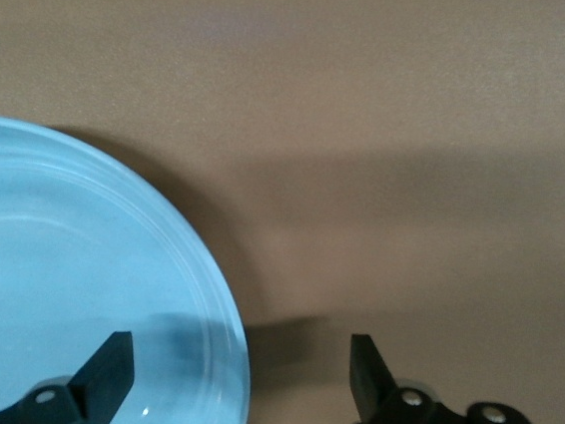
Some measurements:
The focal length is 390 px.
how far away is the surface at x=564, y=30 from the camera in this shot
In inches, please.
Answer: about 6.0 in
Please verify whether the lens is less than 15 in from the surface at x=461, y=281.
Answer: yes
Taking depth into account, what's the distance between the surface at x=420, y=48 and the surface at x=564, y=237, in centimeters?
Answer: about 10.2 cm
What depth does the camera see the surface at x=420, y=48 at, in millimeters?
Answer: about 152 mm
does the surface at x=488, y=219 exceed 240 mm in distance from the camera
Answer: no
